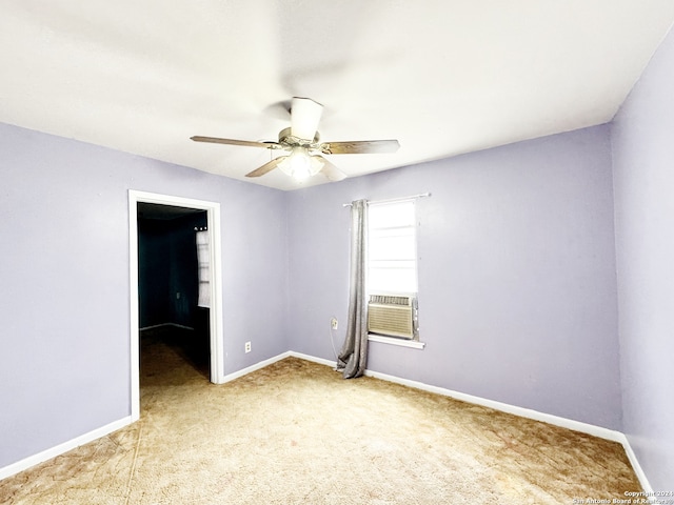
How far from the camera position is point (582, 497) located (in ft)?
5.38

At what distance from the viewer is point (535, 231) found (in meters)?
2.42

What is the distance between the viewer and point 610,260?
215 cm

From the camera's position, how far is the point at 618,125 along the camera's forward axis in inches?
77.7

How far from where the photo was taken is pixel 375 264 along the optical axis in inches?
134

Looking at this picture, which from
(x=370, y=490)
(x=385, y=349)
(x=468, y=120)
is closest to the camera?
(x=370, y=490)

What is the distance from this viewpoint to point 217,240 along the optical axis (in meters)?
3.26

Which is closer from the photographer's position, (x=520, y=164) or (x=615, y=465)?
(x=615, y=465)

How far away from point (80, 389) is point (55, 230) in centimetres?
125

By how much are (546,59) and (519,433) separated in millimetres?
2564

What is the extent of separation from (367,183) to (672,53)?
2.45 metres

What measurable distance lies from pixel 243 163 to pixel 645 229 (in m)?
3.08

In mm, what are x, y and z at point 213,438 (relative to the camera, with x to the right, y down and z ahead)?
(-980, 1472, 2244)

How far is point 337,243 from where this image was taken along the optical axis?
367 centimetres

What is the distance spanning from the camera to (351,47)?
1327 millimetres

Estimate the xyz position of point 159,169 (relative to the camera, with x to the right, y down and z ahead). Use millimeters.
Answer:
(-1732, -807, 2766)

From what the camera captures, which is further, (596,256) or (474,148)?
(474,148)

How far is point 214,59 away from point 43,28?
0.66 meters

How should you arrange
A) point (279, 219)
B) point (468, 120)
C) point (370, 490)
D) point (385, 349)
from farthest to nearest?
1. point (279, 219)
2. point (385, 349)
3. point (468, 120)
4. point (370, 490)

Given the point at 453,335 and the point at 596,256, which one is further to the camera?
the point at 453,335

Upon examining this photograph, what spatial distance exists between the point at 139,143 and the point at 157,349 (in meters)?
3.55

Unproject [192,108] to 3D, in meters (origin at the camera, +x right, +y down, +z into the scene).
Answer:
(-0.94, -0.93, 1.84)

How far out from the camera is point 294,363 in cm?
382
